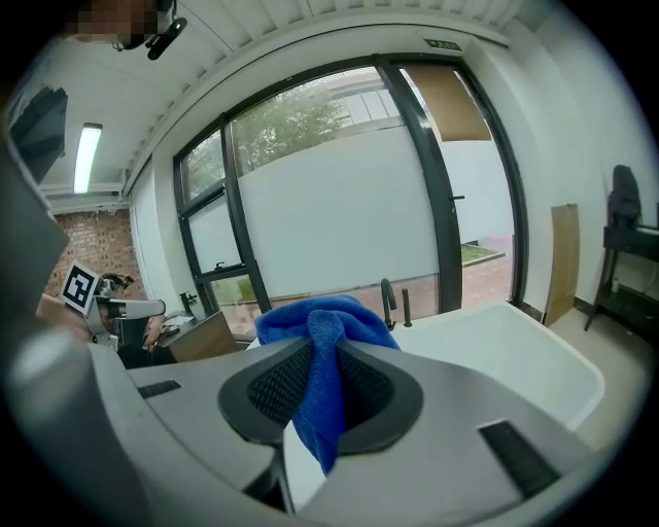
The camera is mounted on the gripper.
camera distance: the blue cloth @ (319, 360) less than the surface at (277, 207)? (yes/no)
yes
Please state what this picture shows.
The picture shows a gripper holding a blue cloth near a white basin, in a room with large dark-framed windows.
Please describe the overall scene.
A gripper in the foreground holds a blue cloth beside a white basin with a dark faucet. Behind it are large dark-framed windows and a glass door, through which greenery and paving are visible. A brick wall and a black-and-white square marker appear on the left, while a dark stand and a brown panel are on the right.
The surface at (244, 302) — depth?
about 147.4 cm
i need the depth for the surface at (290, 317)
about 11.3 cm
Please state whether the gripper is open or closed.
The gripper is closed on the item held between its fingers.
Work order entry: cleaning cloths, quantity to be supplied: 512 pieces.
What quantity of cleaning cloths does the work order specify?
512 pieces.
